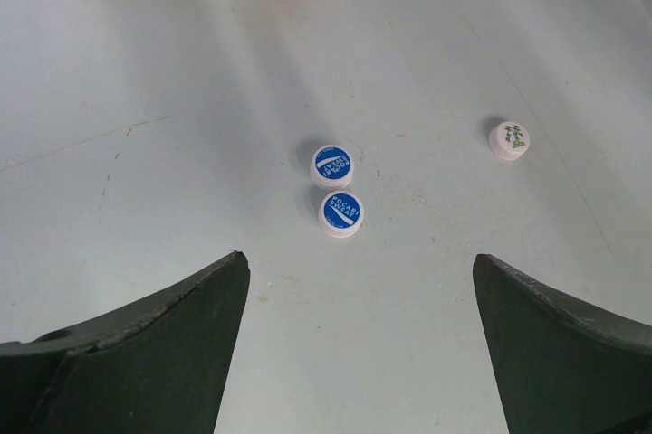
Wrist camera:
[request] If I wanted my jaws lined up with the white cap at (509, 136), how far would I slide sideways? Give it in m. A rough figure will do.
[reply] Approximately 0.12 meters to the right.
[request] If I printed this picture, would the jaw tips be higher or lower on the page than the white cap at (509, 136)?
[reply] The jaw tips are lower in the picture.
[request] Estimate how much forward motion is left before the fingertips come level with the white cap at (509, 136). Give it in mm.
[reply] 160 millimeters or so.
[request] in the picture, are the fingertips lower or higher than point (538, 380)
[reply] In the picture, the fingertips appear higher than point (538, 380).
